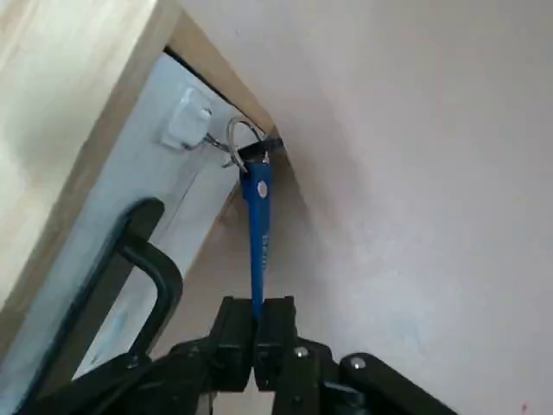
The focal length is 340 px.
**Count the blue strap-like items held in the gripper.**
Just one.

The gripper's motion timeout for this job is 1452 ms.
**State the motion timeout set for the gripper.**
The motion timeout is 1452 ms.

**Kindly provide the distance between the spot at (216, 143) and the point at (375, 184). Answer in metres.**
0.162

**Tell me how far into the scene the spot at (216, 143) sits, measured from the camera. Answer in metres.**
0.172

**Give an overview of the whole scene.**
A black gripper holds the lower end of a slim blue item with a metal ring at its top, close to a white fitting on a pale panel. A wooden structure and a black handle are on the left, and a plain light surface fills the right side.

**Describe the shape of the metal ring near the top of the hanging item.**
It is a thin, rounded loop.

